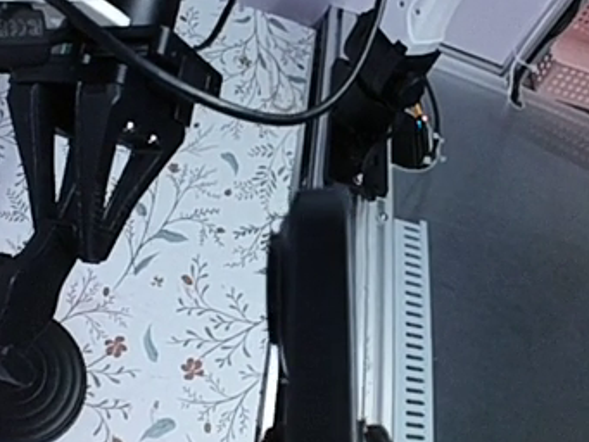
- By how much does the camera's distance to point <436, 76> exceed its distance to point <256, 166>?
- About 18.3 cm.
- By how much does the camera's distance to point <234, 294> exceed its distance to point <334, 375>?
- About 44.5 cm.
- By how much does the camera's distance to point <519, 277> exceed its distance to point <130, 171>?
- About 34.7 cm.
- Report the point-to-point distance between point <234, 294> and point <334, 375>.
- About 45.1 cm.
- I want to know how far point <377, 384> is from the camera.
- About 50.1 cm.
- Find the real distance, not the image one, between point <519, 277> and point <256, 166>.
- About 31.3 cm.
